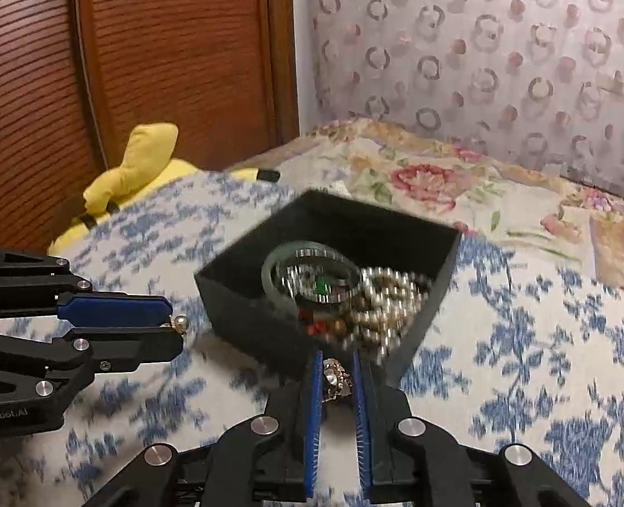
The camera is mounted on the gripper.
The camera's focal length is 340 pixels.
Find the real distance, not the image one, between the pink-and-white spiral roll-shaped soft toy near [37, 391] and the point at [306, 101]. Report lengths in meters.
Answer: The camera can't see the pink-and-white spiral roll-shaped soft toy from here.
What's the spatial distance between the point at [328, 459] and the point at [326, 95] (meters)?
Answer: The distance from the point at [328, 459] to the point at [326, 95] is 2.32 m.
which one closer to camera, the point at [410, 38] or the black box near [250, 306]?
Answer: Depth-wise, of the point at [410, 38] and the black box near [250, 306], the nearer is the black box near [250, 306].
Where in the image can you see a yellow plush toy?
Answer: [139, 178]
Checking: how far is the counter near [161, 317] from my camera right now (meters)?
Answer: I don't see the counter anywhere in the frame.
